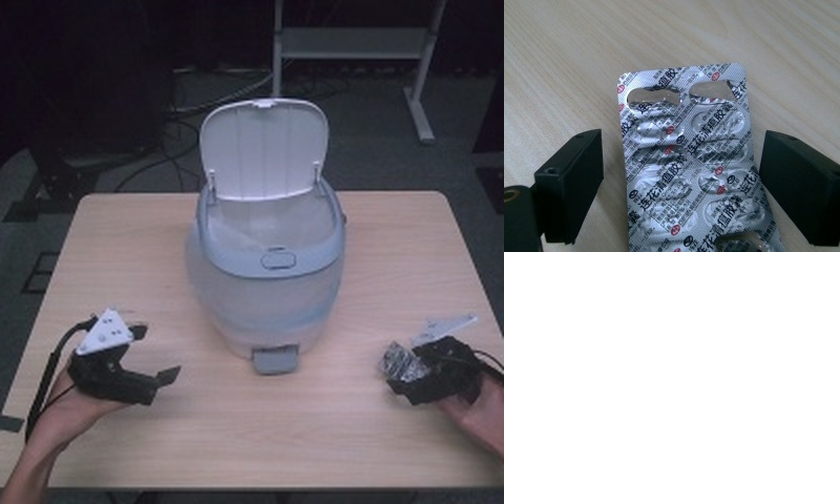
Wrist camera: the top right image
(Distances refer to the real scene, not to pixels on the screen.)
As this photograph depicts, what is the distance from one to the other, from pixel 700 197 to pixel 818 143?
0.222 ft

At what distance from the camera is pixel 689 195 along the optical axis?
0.09m

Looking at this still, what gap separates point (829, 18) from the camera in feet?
0.46

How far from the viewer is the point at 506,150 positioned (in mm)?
104

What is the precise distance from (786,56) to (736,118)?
57 millimetres

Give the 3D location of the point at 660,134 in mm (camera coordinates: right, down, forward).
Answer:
(-5, 4, 99)

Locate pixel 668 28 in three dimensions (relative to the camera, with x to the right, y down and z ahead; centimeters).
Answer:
(-0.2, -5.6, 13.1)

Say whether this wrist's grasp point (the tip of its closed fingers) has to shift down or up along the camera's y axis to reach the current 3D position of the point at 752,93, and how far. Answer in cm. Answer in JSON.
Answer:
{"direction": "up", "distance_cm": 2.3}

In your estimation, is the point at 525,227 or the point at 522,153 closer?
the point at 525,227

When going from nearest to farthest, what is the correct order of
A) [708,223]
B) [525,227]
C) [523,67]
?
1. [525,227]
2. [708,223]
3. [523,67]

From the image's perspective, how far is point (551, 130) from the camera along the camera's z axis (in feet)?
0.36

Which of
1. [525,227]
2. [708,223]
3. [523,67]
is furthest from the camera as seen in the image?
[523,67]

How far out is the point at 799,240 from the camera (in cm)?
10.3

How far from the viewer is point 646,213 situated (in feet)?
0.30

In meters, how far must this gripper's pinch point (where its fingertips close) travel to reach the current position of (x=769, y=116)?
0.05

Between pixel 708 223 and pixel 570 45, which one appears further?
pixel 570 45

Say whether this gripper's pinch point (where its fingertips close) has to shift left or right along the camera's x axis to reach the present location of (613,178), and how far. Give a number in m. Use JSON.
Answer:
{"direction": "left", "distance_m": 0.029}

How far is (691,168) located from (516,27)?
126mm

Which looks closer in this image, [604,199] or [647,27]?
[604,199]

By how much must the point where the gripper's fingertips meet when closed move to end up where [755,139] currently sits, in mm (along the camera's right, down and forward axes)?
(39, 1, 2)

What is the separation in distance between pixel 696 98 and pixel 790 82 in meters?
0.06

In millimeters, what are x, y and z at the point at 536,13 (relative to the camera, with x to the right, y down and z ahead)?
(-79, -67, 129)

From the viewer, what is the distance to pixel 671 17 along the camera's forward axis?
13.4 cm

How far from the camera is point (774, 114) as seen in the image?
0.12 metres

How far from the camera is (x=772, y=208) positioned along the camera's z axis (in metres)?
0.10

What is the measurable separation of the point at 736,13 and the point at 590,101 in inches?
3.92

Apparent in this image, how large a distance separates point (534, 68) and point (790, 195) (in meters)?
0.13
